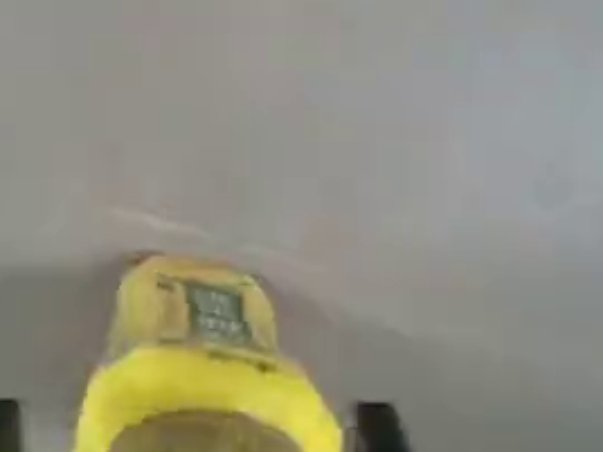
Is the yellow drink at x=196, y=421 nearer the camera than the spot at pixel x=601, y=234, or is it the reverse?
The yellow drink at x=196, y=421

How far does the camera sit from the spot at pixel x=129, y=131?
~0.349 meters

What's the range from the camera to the spot at pixel x=500, y=205?
~0.374 meters

I'm wondering how far the spot at pixel x=286, y=100 is from the yellow drink at x=196, y=421.
~0.205 meters

